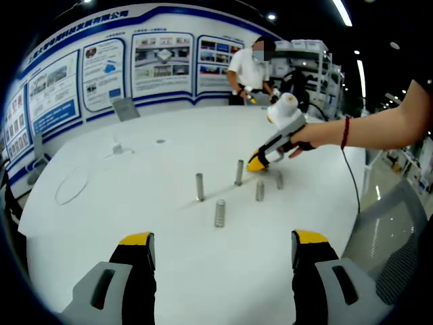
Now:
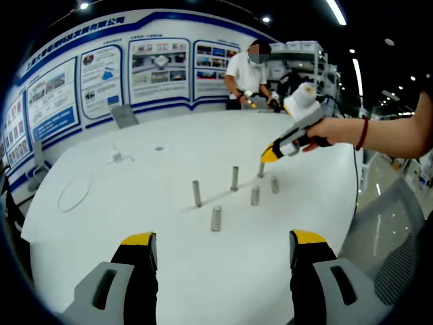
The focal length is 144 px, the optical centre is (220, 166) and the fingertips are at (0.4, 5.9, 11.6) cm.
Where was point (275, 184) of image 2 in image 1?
[280, 180]
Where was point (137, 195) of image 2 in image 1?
[137, 188]
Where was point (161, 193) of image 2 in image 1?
[162, 187]
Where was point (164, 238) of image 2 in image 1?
[164, 234]
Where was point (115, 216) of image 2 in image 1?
[113, 210]
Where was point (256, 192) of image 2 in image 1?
[261, 187]
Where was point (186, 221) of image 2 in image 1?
[188, 216]
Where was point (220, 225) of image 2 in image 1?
[224, 221]
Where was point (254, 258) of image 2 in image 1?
[257, 256]
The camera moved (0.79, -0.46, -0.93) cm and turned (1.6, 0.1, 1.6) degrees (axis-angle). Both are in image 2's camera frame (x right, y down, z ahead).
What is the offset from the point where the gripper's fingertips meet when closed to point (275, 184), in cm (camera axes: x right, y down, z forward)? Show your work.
In image 1: (280, 180)
Lens distortion: small
Without the rotation = (280, 180) rotated by (-1.6, -0.1, -1.6) degrees = (280, 182)
Parallax in x = 280 - 275 = 5 px, too small to triangulate
Depth by eye: about 32.4 cm
Right of the camera: about 13.2 cm
Down from the camera: about 4.4 cm
From the fingertips = (right, down, depth) - fingertips = (13.2, 4.4, 32.4) - (0.4, 5.9, 11.6) = (12.8, -1.5, 20.8) cm
Between the fingers? no
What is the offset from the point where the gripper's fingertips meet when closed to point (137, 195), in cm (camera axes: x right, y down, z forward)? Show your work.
In image 1: (137, 188)
Lens distortion: too large to triangulate
Depth by eye: about 29.4 cm
Right of the camera: about -19.6 cm
Down from the camera: about 6.9 cm
From the fingertips = (right, down, depth) - fingertips = (-19.6, 6.9, 29.4) - (0.4, 5.9, 11.6) = (-20.0, 1.0, 17.8) cm
Between the fingers? no
